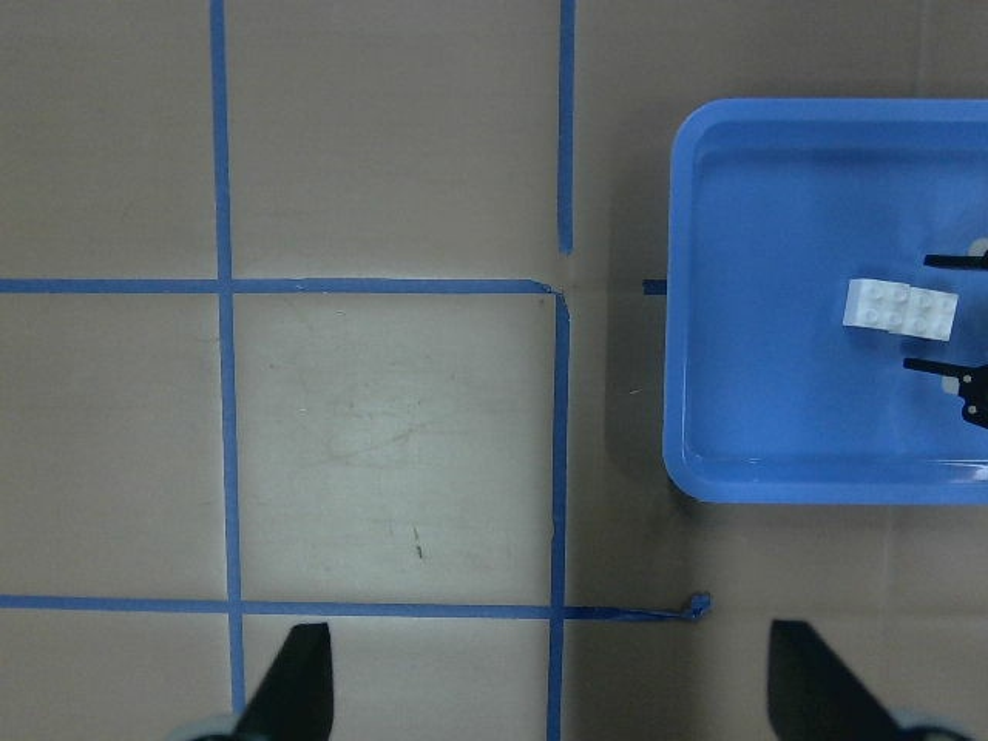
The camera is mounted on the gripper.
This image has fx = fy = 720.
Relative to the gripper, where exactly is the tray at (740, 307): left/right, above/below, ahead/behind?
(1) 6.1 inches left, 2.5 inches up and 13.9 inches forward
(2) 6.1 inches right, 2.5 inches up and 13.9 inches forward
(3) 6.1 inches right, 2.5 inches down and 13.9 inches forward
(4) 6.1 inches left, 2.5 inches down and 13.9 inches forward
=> (2)
